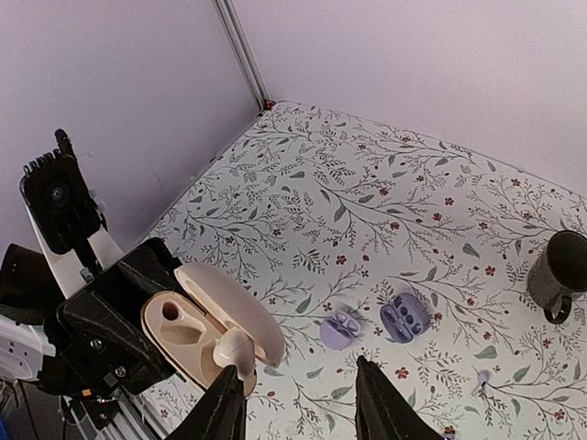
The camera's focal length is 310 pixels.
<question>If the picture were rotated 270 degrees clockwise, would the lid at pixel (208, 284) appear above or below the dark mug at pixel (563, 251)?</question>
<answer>below</answer>
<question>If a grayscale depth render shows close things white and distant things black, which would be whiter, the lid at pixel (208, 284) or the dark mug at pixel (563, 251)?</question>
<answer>the lid</answer>
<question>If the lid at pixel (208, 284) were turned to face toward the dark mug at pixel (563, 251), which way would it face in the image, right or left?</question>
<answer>right</answer>
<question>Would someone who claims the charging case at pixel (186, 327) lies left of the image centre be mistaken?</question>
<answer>no</answer>
